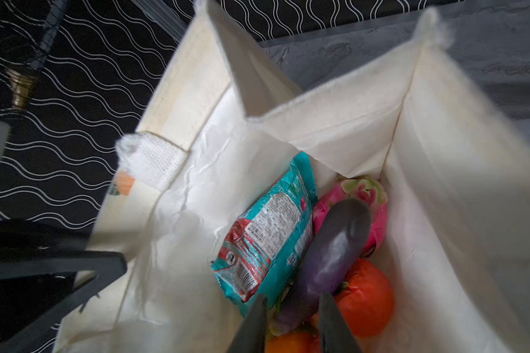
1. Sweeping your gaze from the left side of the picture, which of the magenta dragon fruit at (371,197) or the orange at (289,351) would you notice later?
the magenta dragon fruit
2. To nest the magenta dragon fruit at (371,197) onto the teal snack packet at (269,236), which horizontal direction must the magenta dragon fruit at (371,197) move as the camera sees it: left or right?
left
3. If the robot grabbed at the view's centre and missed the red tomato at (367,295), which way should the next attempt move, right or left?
right
